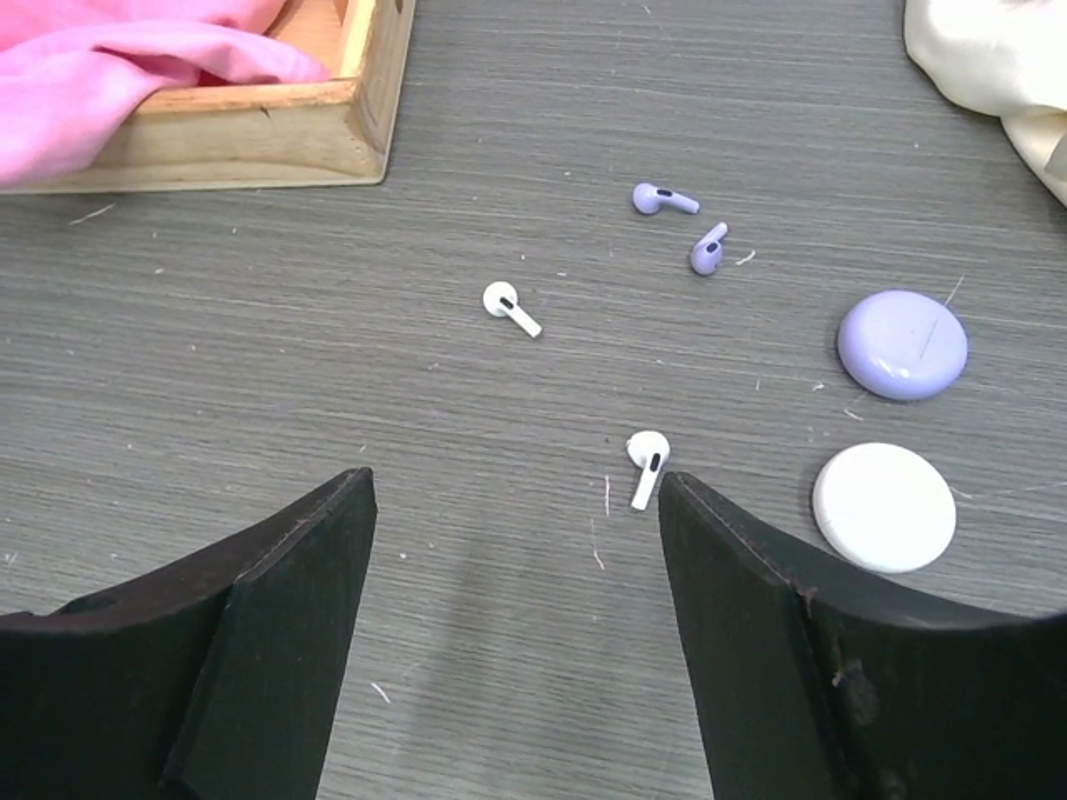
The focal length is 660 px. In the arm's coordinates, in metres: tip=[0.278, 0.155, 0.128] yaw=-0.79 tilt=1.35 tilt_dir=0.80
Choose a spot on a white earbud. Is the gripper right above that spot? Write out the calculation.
White earbud: pixel (646, 449)
Spot straight below the gripper: (541, 592)
Offset right in the image ~ 0.044 m
Offset up in the image ~ 0.054 m
Image right, in the arm's axes = (cos(yaw), sin(yaw)) = (cos(-0.79), sin(-0.79)) = (0.704, -0.710)
Image up, in the arm's axes = (-sin(yaw), cos(yaw)) = (0.710, 0.704)
Move = offset right * image right + offset up * image up = 0.044 * (0.704, -0.710) + 0.054 * (0.710, 0.704) = (0.069, 0.007) m
New position = tip + move = (0.278, 0.155) + (0.069, 0.007) = (0.347, 0.162) m
Length of the move = sqrt(0.069**2 + 0.007**2) = 0.069 m
Lined up (within 0.02 m)? 0.069 >= 0.02, so no
